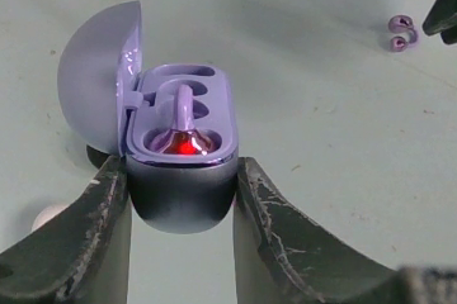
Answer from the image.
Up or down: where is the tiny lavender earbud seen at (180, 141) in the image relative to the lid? Down
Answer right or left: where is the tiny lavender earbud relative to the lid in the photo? Right
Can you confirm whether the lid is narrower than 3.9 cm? Yes
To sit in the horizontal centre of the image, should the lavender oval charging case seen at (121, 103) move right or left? Right
